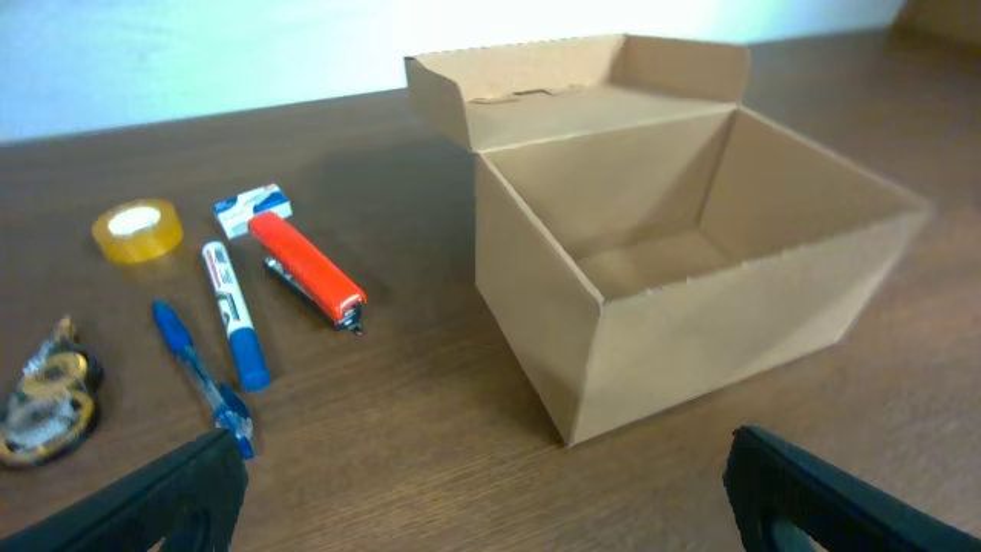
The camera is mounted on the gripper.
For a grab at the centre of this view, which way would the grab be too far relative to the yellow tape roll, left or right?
right
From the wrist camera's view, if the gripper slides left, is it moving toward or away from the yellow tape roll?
toward
